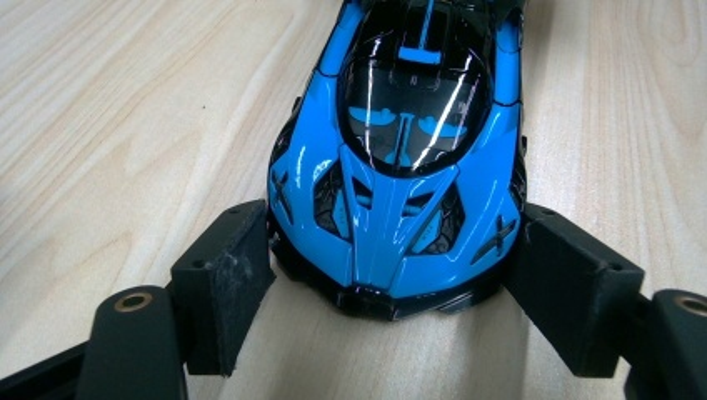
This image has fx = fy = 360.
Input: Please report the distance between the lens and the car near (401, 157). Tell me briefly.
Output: 8.5 centimeters or so.
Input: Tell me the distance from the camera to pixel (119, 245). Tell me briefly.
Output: 11.0 centimeters.
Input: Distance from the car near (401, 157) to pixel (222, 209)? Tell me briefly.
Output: 6.3 centimeters or so.
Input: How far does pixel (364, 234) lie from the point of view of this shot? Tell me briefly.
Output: Depth: 8.1 centimeters.
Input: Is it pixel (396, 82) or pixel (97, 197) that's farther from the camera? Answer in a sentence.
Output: Pixel (97, 197) is deeper.
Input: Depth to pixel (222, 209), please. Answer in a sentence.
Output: Pixel (222, 209) sits about 11.6 centimeters away.
